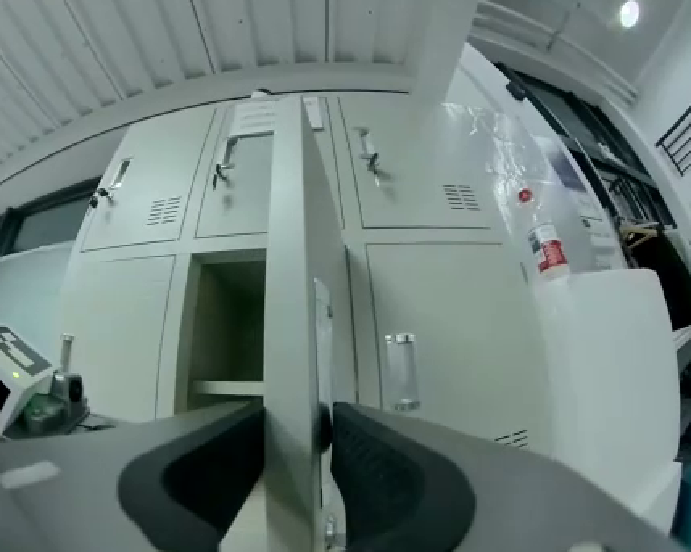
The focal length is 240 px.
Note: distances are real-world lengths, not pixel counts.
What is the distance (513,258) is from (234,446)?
0.508 m

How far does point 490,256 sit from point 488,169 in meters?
0.246

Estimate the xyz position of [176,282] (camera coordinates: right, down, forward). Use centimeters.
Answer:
(-27.2, 0.9, 33.3)

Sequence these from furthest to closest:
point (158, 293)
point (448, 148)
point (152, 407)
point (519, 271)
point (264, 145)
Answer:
point (448, 148), point (264, 145), point (519, 271), point (158, 293), point (152, 407)

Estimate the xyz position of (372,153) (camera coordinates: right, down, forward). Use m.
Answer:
(0.062, -0.252, 0.478)

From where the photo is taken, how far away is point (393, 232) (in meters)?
0.410

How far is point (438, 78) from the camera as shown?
1197 millimetres

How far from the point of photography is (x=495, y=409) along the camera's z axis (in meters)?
0.319

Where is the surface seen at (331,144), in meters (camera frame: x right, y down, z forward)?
(-0.024, -0.279, 0.480)

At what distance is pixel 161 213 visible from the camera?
0.380 metres

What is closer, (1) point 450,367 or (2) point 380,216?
(1) point 450,367

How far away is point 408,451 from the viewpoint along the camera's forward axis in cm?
6.7

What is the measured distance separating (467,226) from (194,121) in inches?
26.92

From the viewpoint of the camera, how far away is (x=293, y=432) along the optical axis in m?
0.094

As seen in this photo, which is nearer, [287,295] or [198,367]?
[287,295]

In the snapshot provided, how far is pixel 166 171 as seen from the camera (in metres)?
0.421

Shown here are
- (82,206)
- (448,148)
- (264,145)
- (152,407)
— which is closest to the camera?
(152,407)

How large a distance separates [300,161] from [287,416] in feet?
0.450

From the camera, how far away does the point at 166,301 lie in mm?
320

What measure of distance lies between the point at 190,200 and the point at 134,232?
0.132 meters

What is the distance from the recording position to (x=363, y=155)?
0.474 meters

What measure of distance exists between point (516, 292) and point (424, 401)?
0.828ft

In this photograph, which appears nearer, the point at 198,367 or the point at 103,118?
the point at 198,367
